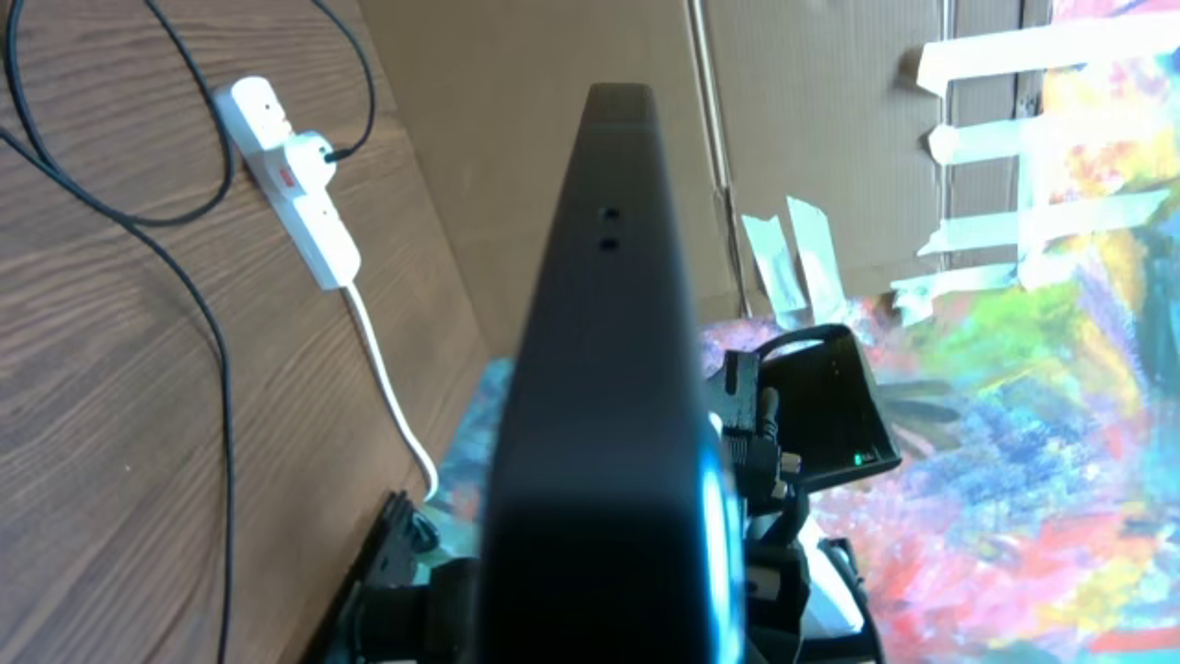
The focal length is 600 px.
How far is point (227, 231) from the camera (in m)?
0.509
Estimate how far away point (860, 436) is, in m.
0.250
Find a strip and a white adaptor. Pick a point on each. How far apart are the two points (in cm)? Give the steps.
Strip: at (1132, 35), depth ≈ 75.2 cm
White adaptor: at (284, 154), depth ≈ 52.8 cm
Offset in the image plane ≈ 98.1 cm
Depth offset = 75.2 - 52.8 = 22.4 cm
Straight-line distance = √(offset in the image plane² + depth offset²) = √(98.1² + 22.4²) = 100.6 cm
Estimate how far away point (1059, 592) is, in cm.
123.5
